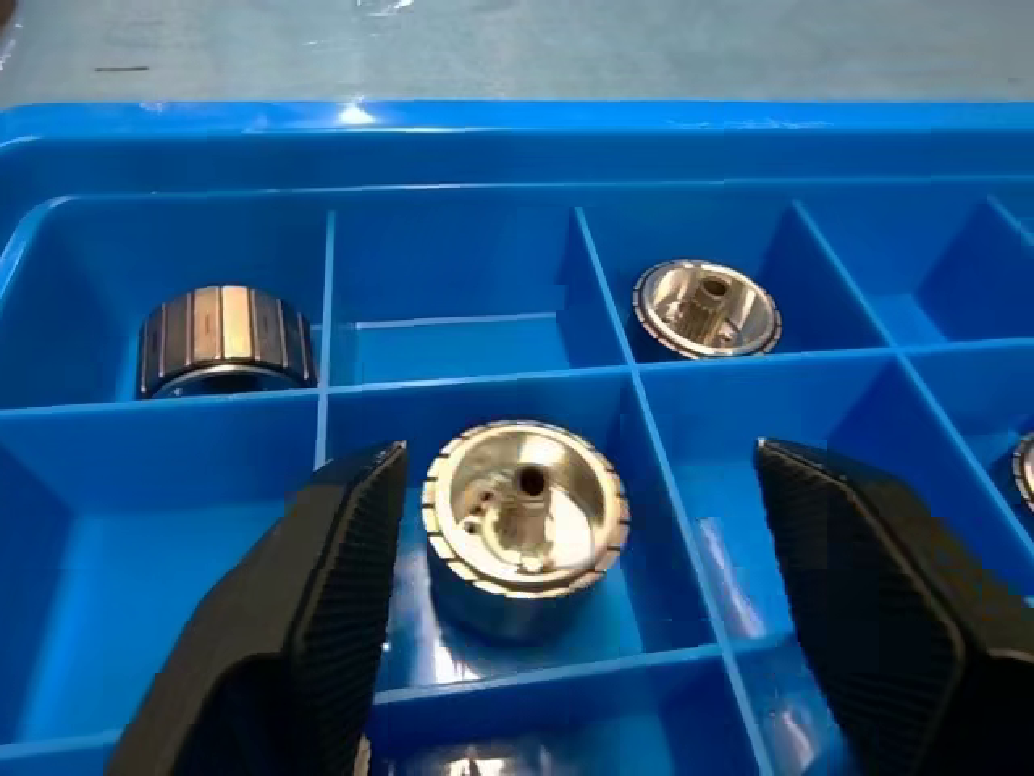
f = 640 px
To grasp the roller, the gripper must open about 36 millimetres.
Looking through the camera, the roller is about 113 millimetres away.
